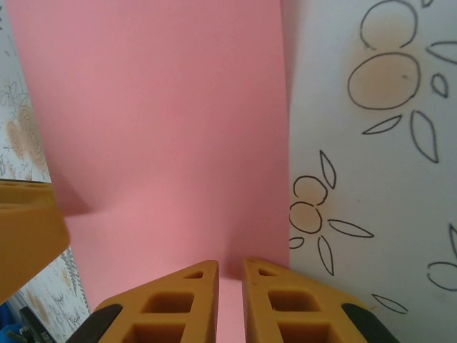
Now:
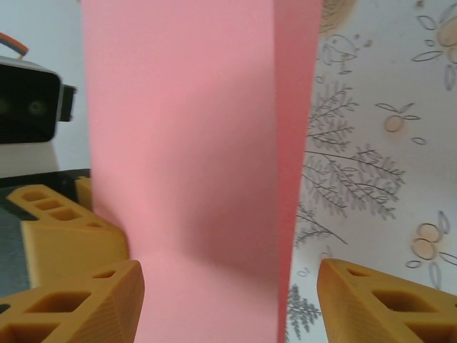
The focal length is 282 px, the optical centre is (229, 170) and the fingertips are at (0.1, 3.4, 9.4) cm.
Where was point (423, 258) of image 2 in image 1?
[305, 232]
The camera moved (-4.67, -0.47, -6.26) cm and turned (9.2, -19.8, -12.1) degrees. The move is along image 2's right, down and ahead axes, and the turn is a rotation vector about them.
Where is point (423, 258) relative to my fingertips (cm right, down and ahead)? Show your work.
Match in image 1: (305, 232)
Lens distortion: small
Without the rotation = (305, 232) rotated by (-9.2, 19.8, 12.1) degrees = (409, 328)
Shift in y = 328 - 258 = 70 px
Pixels from centre = 328 - 170 = 158 px
Depth = (focal length · move down - pixels from centre · move ahead) / shift = (282 · (-0.47) - 158 · (-6.26)) / 70 = (-132.54 - (-989.08)) / 70 = 856.54 / 70 = 12.2 cm
Right of the camera = (x - centre x) · depth / focal length = (423 - 229) · 12.2 / 282 = 8.4 cm
Down from the camera = (y - centre y) · depth / focal length = (258 - 170) · 12.2 / 282 = 3.8 cm
From the fingertips = (right, down, depth) - fingertips = (8.4, 3.8, 12.2) - (0.1, 3.4, 9.4) = (8.3, 0.4, 2.8) cm
Between the fingers? no
